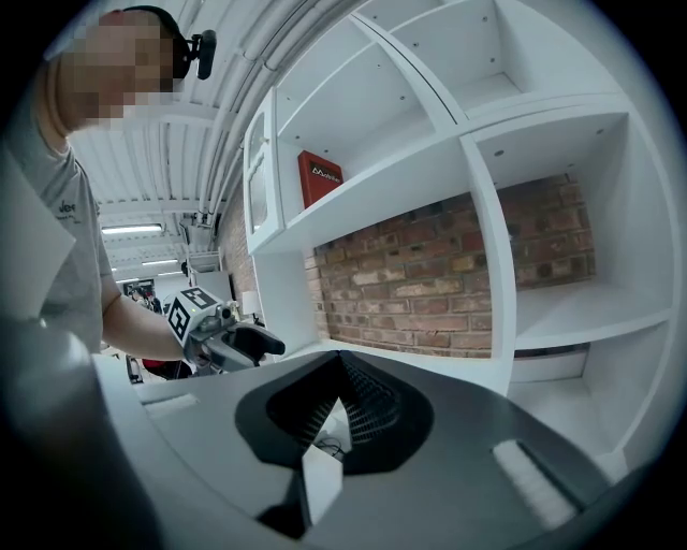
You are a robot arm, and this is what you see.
(1) Work out how far pixel 309,333 is from the camera's viewpoint.
1) 0.73 m
2) 0.41 m
Solution: 1
(2) Work out how far pixel 303,200 is from the camera's viewpoint.
1) 1.20 m
2) 0.73 m
3) 0.45 m
Solution: 3
(3) Work out how far pixel 308,328 is from the camera's viewpoint.
1) 1.43 m
2) 0.73 m
3) 0.38 m
4) 2.77 m
Solution: 2
(4) Work out how far pixel 256,222 is from the camera's viewpoint.
1) 0.19 m
2) 0.90 m
3) 0.54 m
4) 0.32 m
Solution: 3
(5) Work out how far pixel 451,315 is from the camera's viewpoint.
1) 0.09 m
2) 0.15 m
3) 0.43 m
4) 0.26 m
Solution: 3
(6) Work out how far pixel 336,293 is from the camera's viewpoint.
1) 0.40 m
2) 0.11 m
3) 0.21 m
4) 0.75 m
Solution: 4
(7) Depth reading at pixel 467,287?
1) 0.19 m
2) 0.40 m
3) 0.09 m
4) 0.04 m
Solution: 2
(8) distance pixel 467,287 and pixel 451,315
1) 0.10 m
2) 0.06 m
3) 0.16 m
4) 0.04 m
Solution: 1
